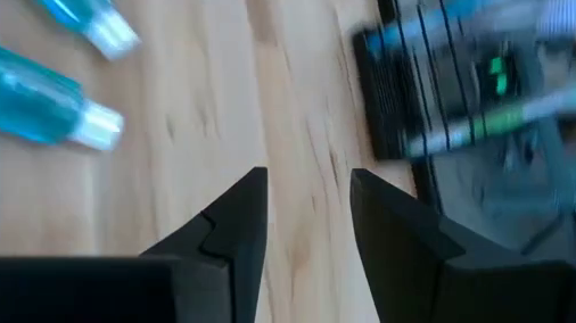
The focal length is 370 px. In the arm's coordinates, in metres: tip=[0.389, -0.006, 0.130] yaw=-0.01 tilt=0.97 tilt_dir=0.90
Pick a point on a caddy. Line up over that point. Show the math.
Caddy: pixel (446, 96)
Spot straight below the gripper: (124, 215)
Gap right in the picture ≈ 0.299 m
Gap up in the picture ≈ 0.139 m
Picture right, in the arm's axes = (cos(yaw), sin(yaw)) = (cos(-0.01), sin(-0.01)) = (1.000, -0.010)
Picture up, in the arm's axes = (-sin(yaw), cos(yaw)) = (0.010, 1.000)
Move = gap right × picture right + gap up × picture up = 0.299 × (1.000, -0.010) + 0.139 × (0.010, 1.000) = (0.300, 0.136) m
Target = tip + move = (0.389, -0.006) + (0.300, 0.136) = (0.689, 0.130) m
Distance to move = √(0.300² + 0.136²) = 0.329 m
Lined up already (within 0.02 m)? 0.329 ≥ 0.02, so no
